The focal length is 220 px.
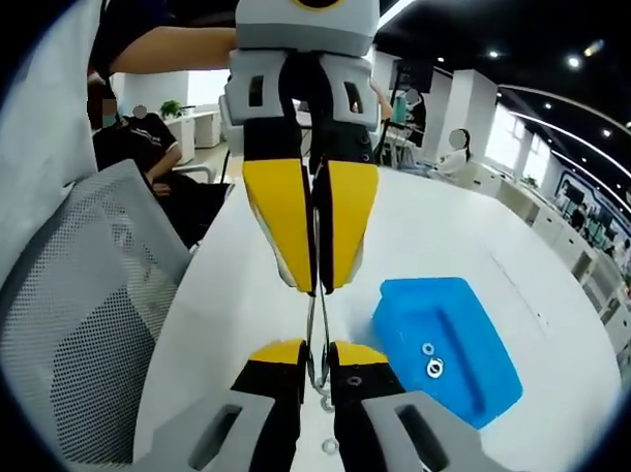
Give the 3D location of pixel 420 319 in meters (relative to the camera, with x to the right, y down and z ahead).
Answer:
(0.126, 0.101, 0.228)

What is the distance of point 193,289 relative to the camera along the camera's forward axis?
0.224m

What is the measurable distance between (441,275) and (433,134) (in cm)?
452.9

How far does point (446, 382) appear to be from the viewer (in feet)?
0.515

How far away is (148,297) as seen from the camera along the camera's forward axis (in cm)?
20.2

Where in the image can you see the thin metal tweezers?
[310,329]

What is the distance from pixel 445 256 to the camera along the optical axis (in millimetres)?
348

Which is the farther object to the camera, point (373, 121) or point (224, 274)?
point (224, 274)

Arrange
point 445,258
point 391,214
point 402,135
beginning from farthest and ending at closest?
point 402,135 → point 391,214 → point 445,258

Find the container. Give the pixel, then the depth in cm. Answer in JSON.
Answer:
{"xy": [483, 382], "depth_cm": 14.1}

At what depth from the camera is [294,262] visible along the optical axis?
0.236 feet

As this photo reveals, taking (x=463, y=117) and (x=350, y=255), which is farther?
(x=463, y=117)

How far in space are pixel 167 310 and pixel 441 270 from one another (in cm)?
41.0

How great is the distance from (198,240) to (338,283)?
82.4 cm

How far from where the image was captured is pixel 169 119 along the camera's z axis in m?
2.517

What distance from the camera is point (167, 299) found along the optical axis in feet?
0.745

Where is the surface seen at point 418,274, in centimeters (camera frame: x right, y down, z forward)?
(15.5, 5.7, 30.1)

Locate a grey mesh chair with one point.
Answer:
(82,331)

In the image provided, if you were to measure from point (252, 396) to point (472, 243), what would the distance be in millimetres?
518

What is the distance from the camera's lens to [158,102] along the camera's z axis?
9.012 feet
